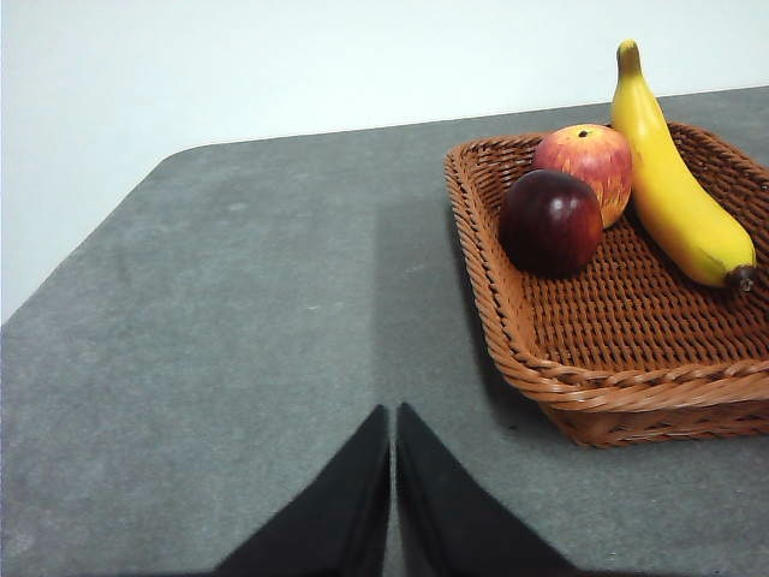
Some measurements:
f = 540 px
**If you removed whichever of the dark red-purple fruit seen at (550, 225) or the banana seen at (711, 247) is further left in the image, which would remain?**
the banana

**Would shifting the red apple seen at (585, 150) a little to the left in the picture bring it closer to the banana seen at (711, 247) there?**
no

**Turning the picture 90 degrees clockwise into portrait, which half would hold the dark red-purple fruit seen at (550, 225), the bottom or top?**
bottom

